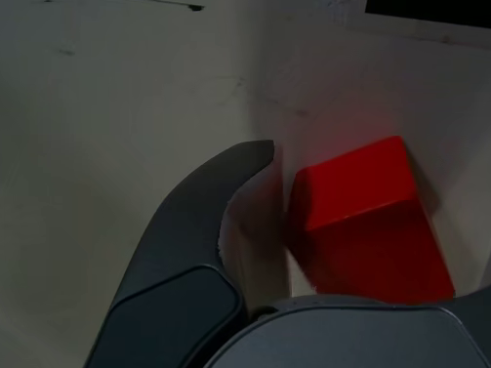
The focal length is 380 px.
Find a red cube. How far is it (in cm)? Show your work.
Position in the image: (360, 231)
Edge pixels: (297, 260), (425, 216)
Apparent span = √((425 - 297)² + (260 - 216)²) = 135 px
Physical span ≈ 4.1 cm
Depth = focal length × physical span / apparent span = 380 × 4.1 / 135 = 11.5 cm
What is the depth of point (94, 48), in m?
0.133
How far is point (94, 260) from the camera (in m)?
0.190
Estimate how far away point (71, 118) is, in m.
0.149
